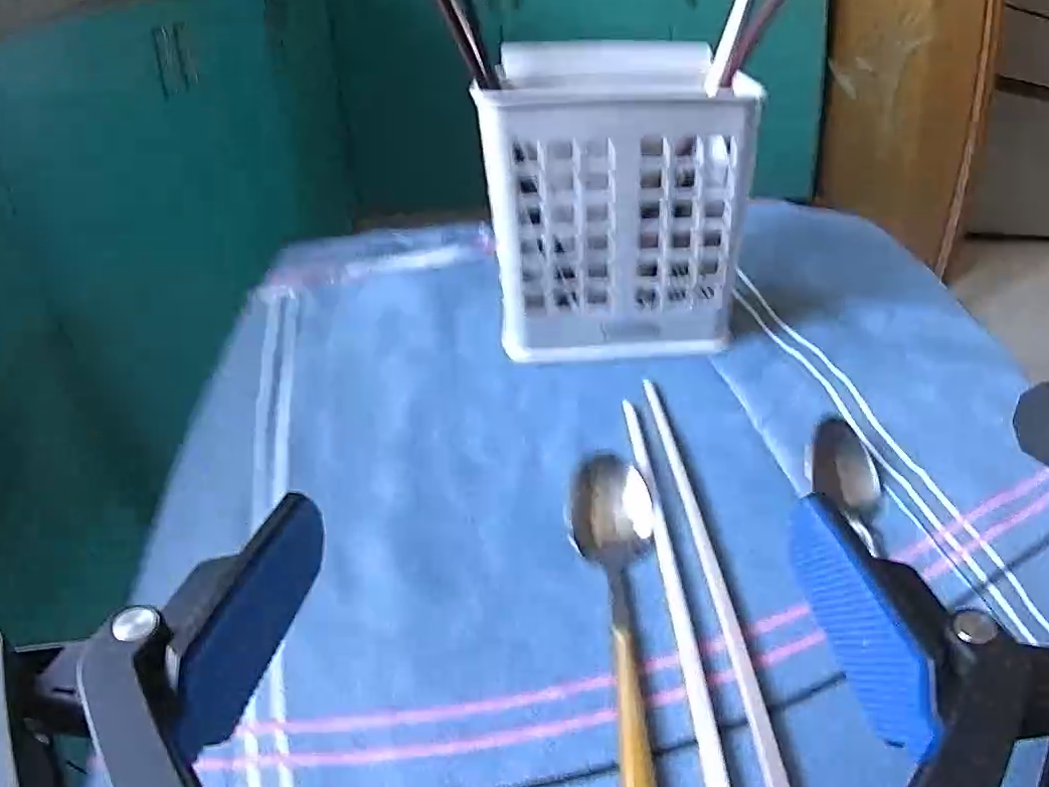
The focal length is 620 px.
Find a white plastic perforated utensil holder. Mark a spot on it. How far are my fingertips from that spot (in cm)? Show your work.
Where the fingertips would meet: at (552, 487), depth ≈ 13.1 cm
White plastic perforated utensil holder: at (617, 175), depth ≈ 30.3 cm
Ahead = object depth - fingertip depth = 30.3 - 13.1 = 17.2 cm
Right of the fingertips ≈ 3.2 cm
Down from the fingertips ≈ -11.0 cm
Distance = √(ahead² + right² + down²) = √(17.2² + 3.2² + (-11.0)²) = 20.7 cm
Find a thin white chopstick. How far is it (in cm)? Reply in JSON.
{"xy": [767, 752], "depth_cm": 17.1}
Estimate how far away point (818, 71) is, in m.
1.442
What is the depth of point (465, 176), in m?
1.599
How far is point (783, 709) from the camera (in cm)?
18.7
